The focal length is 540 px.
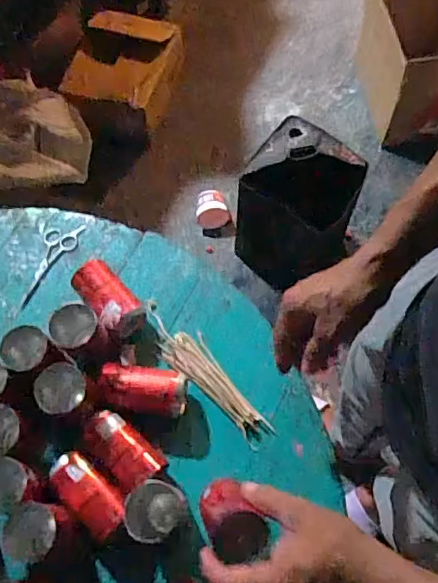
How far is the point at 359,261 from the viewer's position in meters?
0.505

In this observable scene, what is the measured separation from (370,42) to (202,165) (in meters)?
0.736

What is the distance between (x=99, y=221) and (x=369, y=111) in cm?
127.4

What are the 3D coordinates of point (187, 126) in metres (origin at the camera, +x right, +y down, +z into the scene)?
(-0.103, -0.543, 1.773)

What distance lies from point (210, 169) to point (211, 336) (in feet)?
3.812

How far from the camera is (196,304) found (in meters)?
0.713

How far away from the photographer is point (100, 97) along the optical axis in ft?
5.341

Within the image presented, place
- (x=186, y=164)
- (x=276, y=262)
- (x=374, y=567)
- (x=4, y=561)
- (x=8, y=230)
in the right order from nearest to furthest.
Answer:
(x=374, y=567) → (x=4, y=561) → (x=8, y=230) → (x=276, y=262) → (x=186, y=164)

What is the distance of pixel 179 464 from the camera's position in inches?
24.72

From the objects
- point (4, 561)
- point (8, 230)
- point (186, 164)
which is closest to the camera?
point (4, 561)

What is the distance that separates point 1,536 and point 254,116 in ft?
4.988

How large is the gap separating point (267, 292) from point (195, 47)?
841 mm

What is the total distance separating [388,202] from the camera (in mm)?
1693

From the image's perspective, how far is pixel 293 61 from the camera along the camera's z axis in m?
1.840

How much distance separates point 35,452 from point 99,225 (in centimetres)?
32.1

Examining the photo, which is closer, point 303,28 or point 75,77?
point 75,77

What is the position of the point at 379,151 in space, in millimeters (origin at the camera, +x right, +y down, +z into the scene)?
(512, -449, 1725)

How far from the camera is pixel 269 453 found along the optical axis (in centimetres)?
63.1

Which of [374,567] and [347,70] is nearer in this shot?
[374,567]

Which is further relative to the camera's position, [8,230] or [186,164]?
[186,164]

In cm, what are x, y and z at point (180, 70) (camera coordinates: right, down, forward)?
(-12.3, -70.8, 171.9)

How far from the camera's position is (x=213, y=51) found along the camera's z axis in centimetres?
177.0

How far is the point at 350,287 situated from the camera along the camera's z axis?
50.3cm
